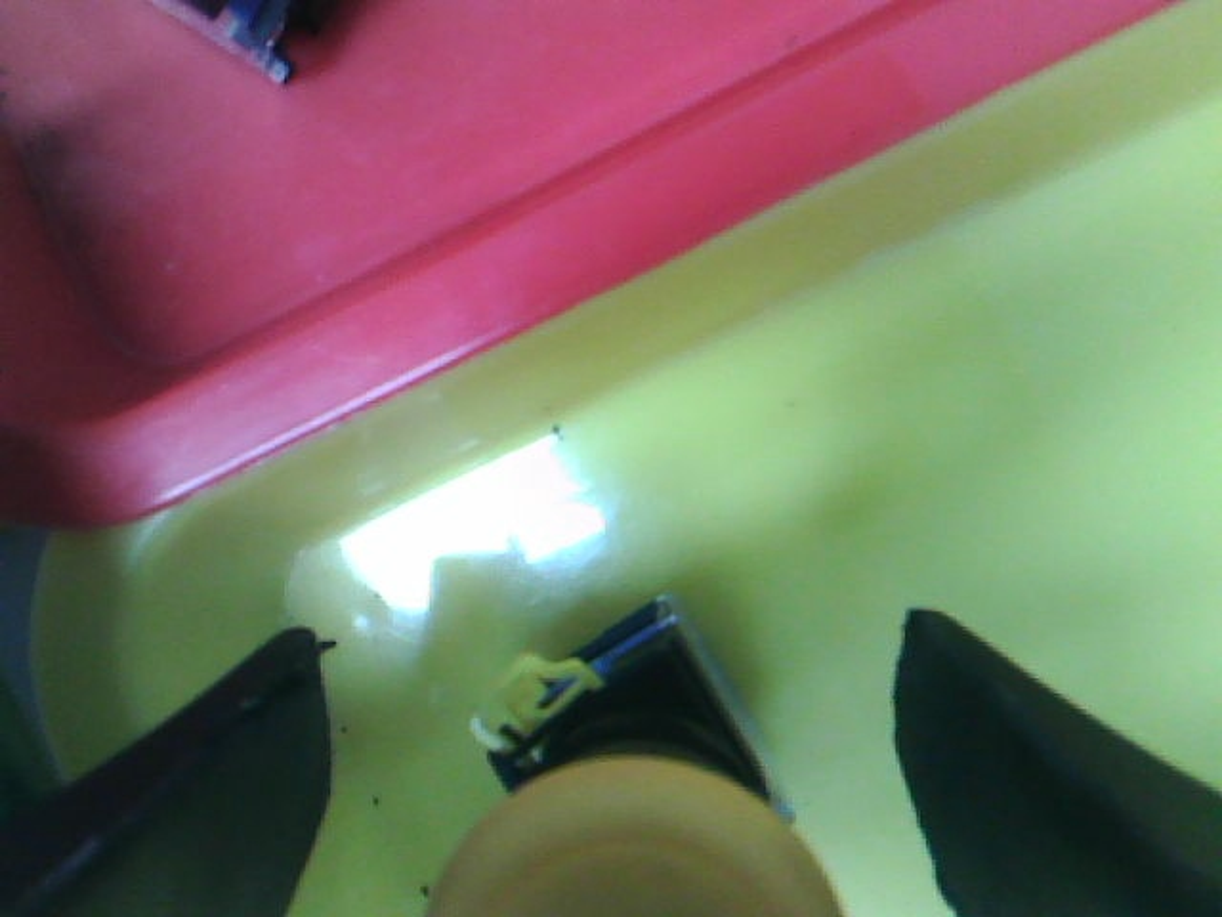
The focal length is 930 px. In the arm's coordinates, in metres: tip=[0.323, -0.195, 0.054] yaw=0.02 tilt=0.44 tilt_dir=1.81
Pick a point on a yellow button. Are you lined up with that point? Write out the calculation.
Yellow button: pixel (631, 831)
Spot straight below the gripper: (621, 693)
Offset right in the image: about 0.005 m
Offset up in the image: about -0.004 m
Image right, in the arm's axes = (cos(yaw), sin(yaw)) = (cos(0.02), sin(0.02)) = (1.000, 0.020)
Image up, in the arm's axes = (-sin(yaw), cos(yaw)) = (-0.020, 1.000)
Move = offset right * image right + offset up * image up = 0.005 * (1.000, 0.020) + (-0.004) * (-0.020, 1.000) = (0.005, -0.004) m
New position = tip + move = (0.323, -0.195) + (0.005, -0.004) = (0.328, -0.199) m
Distance to move = sqrt(0.005^2 + (-0.004)^2) = 0.006 m
Lined up (within 0.02 m)? 0.006 < 0.02, so yes
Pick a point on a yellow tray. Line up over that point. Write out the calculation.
Yellow tray: pixel (917, 440)
Spot straight below the gripper: (621, 693)
Offset right in the image: about 0.046 m
Offset up in the image: about 0.032 m
Image right, in the arm's axes = (cos(yaw), sin(yaw)) = (cos(0.02), sin(0.02)) = (1.000, 0.020)
Image up, in the arm's axes = (-sin(yaw), cos(yaw)) = (-0.020, 1.000)
Move = offset right * image right + offset up * image up = 0.046 * (1.000, 0.020) + 0.032 * (-0.020, 1.000) = (0.045, 0.033) m
New position = tip + move = (0.323, -0.195) + (0.045, 0.033) = (0.368, -0.162) m
Distance to move = sqrt(0.045^2 + 0.033^2) = 0.056 m
Lined up before moving (within 0.02 m)? 0.056 >= 0.02, so no
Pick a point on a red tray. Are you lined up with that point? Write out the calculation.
Red tray: pixel (384, 213)
Spot straight below the gripper: (621, 693)
Offset right in the image: about -0.039 m
Offset up in the image: about 0.073 m
Image right, in the arm's axes = (cos(yaw), sin(yaw)) = (cos(0.02), sin(0.02)) = (1.000, 0.020)
Image up, in the arm's axes = (-sin(yaw), cos(yaw)) = (-0.020, 1.000)
Move = offset right * image right + offset up * image up = -0.039 * (1.000, 0.020) + 0.073 * (-0.020, 1.000) = (-0.040, 0.072) m
New position = tip + move = (0.323, -0.195) + (-0.040, 0.072) = (0.283, -0.123) m
Distance to move = sqrt((-0.040)^2 + 0.072^2) = 0.082 m
Lined up (within 0.02 m)? 0.082 >= 0.02, so no
